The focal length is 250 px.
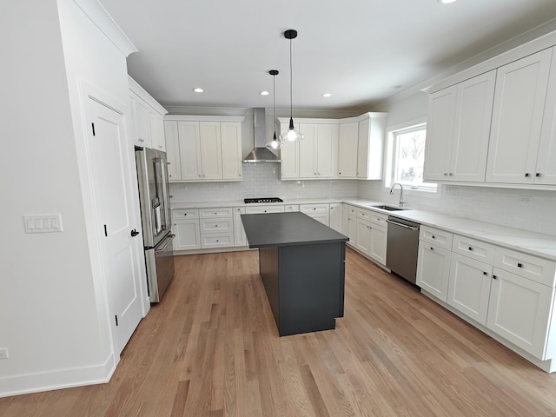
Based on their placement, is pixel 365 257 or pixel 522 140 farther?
pixel 365 257

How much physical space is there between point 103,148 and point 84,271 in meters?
0.92

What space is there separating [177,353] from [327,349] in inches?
49.9

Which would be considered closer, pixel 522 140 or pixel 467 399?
pixel 467 399

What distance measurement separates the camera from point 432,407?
5.13 ft

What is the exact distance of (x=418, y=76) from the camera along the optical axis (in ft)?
10.7

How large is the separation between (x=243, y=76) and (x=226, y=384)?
333 cm

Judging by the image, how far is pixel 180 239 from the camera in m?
4.41

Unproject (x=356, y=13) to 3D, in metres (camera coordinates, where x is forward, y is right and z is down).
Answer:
(1.93, 0.61, -1.52)

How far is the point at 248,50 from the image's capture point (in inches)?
99.6

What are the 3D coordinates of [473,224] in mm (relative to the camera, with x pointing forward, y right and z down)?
(2674, 2113, 174)

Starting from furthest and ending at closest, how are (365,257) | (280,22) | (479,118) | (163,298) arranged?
1. (365,257)
2. (163,298)
3. (479,118)
4. (280,22)

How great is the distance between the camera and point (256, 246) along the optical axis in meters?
1.96

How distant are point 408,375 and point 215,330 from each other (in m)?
1.66

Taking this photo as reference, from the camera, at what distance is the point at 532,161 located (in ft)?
6.59

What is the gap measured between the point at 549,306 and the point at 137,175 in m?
3.57

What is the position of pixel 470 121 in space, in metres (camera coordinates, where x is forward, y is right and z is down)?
(2.52, 1.96, -0.89)

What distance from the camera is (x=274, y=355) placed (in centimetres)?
204

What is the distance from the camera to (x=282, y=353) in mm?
2066

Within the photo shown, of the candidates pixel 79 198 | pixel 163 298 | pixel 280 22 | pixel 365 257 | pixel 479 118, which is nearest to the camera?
pixel 79 198

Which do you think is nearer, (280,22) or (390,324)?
(280,22)

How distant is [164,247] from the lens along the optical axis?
10.0 ft

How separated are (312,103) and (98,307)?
4.39m
